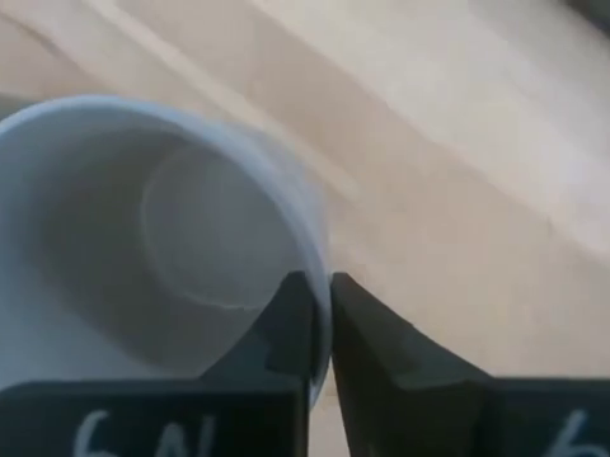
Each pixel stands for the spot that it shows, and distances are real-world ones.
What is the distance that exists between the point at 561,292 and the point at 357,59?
203 mm

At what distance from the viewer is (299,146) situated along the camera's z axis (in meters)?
0.265

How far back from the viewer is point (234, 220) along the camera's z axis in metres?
0.167

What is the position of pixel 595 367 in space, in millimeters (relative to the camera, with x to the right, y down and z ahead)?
(201, 96, 295)

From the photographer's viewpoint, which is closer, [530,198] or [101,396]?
[101,396]

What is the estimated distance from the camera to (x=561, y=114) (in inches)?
10.00

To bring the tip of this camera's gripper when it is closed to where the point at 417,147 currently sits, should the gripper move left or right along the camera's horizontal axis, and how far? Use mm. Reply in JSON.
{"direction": "right", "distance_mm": 65}

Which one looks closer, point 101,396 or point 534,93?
point 101,396

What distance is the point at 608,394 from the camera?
0.035 metres

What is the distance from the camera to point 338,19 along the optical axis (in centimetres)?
24.6

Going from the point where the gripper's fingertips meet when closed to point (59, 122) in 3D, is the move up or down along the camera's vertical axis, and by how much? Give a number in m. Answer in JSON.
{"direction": "up", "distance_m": 0.045}

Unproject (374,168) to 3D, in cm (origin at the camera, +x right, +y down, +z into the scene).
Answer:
(4.4, -3.8, 26.6)

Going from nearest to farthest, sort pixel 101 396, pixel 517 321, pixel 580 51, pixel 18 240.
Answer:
1. pixel 101 396
2. pixel 18 240
3. pixel 580 51
4. pixel 517 321

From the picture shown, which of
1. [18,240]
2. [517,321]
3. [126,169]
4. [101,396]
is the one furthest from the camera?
[517,321]

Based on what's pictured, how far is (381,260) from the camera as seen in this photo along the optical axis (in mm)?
281

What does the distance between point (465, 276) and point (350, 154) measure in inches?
4.45

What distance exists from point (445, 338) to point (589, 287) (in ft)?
0.321

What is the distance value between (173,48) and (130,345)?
0.625 ft

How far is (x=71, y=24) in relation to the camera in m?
0.253

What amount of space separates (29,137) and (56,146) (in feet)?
0.034

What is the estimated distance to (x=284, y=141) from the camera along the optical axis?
0.265 m

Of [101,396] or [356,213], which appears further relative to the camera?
[356,213]

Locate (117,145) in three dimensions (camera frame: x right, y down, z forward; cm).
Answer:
(-6.1, -2.7, 13.1)

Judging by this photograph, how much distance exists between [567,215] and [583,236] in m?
0.019

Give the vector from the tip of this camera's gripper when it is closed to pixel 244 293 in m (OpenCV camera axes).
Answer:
(-0.030, 0.009, 0.063)

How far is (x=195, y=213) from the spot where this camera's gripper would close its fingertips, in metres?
0.080

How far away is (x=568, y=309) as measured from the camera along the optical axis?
0.285 metres
